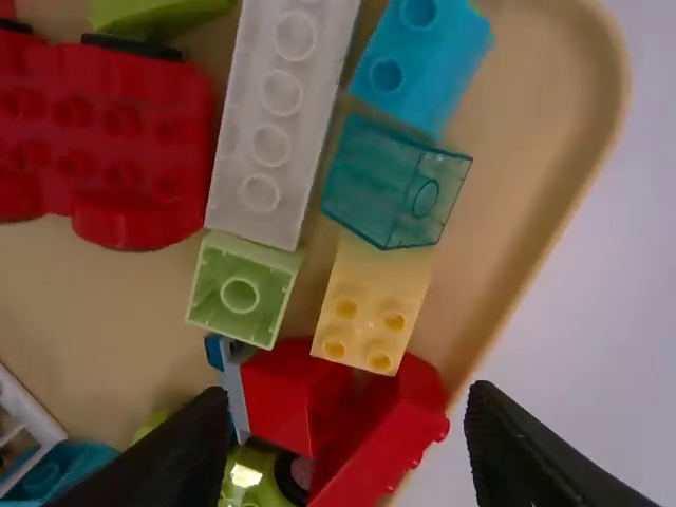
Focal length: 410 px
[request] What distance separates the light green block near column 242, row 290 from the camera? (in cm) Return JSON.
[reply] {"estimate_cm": 14.0}
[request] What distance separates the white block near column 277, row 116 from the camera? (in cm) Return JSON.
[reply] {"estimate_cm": 12.5}
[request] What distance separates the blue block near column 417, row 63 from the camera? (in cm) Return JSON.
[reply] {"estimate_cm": 10.4}
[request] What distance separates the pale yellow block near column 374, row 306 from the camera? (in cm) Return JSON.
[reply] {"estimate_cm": 14.1}
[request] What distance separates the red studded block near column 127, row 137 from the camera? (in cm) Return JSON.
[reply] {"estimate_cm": 12.4}
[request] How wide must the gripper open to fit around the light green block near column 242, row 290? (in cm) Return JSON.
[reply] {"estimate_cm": 3.2}
